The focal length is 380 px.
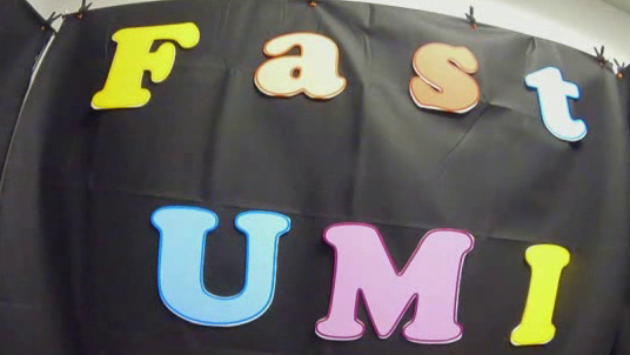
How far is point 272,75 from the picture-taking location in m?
0.997

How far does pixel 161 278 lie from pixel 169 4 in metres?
1.012

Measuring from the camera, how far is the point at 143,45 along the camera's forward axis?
3.350ft

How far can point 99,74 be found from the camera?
0.991m

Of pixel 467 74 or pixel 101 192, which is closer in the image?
pixel 101 192

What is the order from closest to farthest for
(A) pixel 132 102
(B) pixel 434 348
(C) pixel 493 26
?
(B) pixel 434 348, (A) pixel 132 102, (C) pixel 493 26

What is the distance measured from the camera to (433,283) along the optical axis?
828 millimetres

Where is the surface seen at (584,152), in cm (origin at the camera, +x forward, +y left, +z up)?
(95.4, -83.8, 12.2)

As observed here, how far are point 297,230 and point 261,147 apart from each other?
253 mm

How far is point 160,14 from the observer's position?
1084 mm

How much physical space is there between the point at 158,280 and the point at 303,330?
0.381 meters

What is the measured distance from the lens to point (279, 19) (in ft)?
3.590

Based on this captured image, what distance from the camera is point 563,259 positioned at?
0.860 meters

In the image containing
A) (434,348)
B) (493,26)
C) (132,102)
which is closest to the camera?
(434,348)

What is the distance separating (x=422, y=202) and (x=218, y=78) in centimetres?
65.8

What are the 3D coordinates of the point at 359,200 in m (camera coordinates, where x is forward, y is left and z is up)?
(0.885, -0.105, -0.060)

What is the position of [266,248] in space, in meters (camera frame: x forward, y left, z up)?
(0.848, 0.113, -0.186)

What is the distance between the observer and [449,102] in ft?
3.205

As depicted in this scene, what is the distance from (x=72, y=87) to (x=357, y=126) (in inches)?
34.62

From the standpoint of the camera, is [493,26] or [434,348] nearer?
[434,348]

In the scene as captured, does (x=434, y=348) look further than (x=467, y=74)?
No

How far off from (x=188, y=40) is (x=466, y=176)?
903mm

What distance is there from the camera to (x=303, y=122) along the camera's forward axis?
95.0 centimetres
